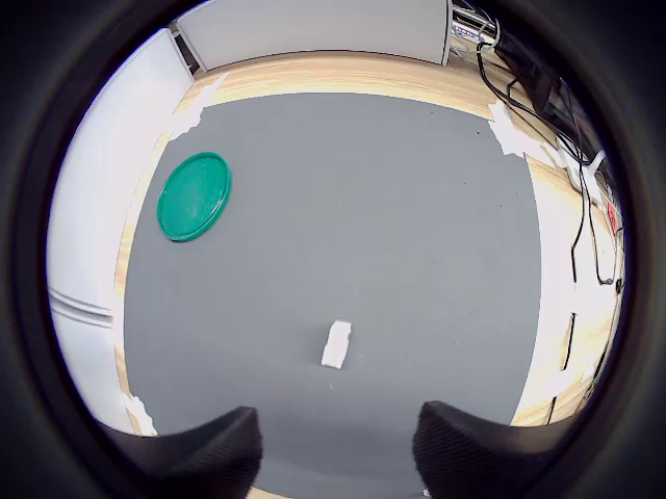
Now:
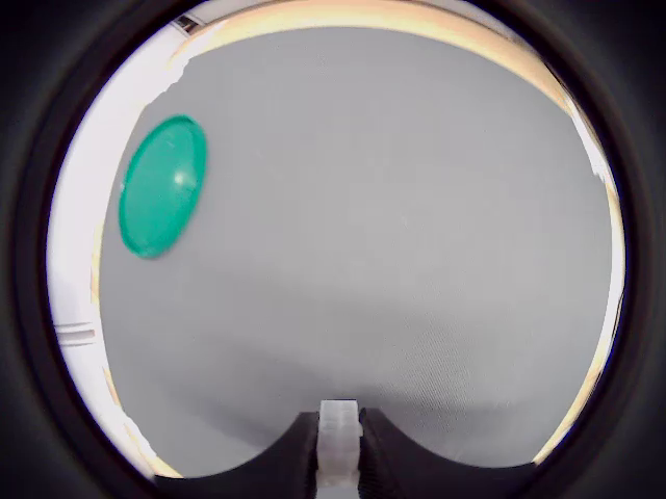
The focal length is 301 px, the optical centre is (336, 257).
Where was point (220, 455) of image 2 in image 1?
[224, 395]
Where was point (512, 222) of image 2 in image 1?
[405, 196]
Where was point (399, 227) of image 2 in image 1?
[336, 206]
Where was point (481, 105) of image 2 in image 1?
[387, 133]
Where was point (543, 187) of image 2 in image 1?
[432, 173]
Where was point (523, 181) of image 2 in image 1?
[414, 172]
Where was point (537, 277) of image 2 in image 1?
[430, 225]
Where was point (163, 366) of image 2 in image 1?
[187, 318]
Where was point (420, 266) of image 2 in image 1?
[349, 224]
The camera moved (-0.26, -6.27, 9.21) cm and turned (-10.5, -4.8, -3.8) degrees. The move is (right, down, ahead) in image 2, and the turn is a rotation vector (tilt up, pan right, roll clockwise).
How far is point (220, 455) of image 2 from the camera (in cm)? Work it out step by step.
Match in image 1: (224, 395)
Lens distortion: too large to triangulate
Estimated depth ~ 12.2 cm
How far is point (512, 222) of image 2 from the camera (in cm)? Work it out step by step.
Match in image 1: (405, 196)
Lens distortion: too large to triangulate
Estimated depth ~ 10.0 cm
